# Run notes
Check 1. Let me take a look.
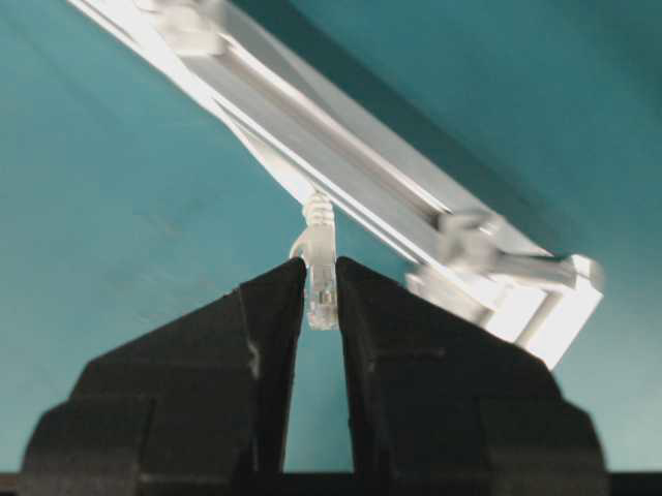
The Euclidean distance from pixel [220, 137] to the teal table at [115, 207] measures 2 inches.
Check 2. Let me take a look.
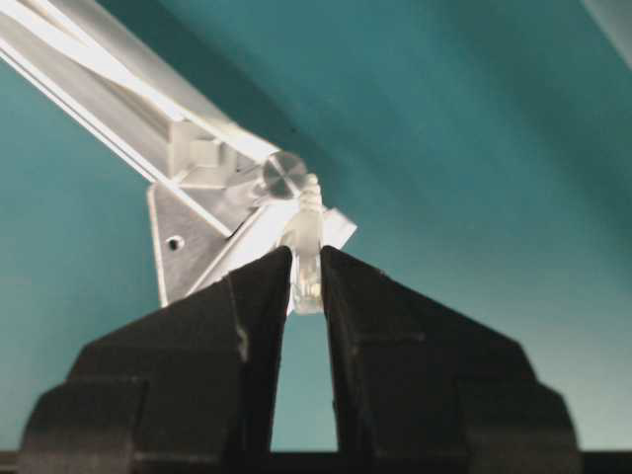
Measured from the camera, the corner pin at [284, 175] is 7 inches away.
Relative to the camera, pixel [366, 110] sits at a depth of 10 inches.
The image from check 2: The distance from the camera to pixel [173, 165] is 8 inches.
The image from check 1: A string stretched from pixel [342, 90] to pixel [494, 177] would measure 3 inches.
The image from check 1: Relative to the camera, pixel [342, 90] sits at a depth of 10 inches.
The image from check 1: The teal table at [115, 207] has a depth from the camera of 10 inches.
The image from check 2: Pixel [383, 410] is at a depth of 3 inches.
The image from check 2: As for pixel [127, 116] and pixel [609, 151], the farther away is pixel [609, 151].
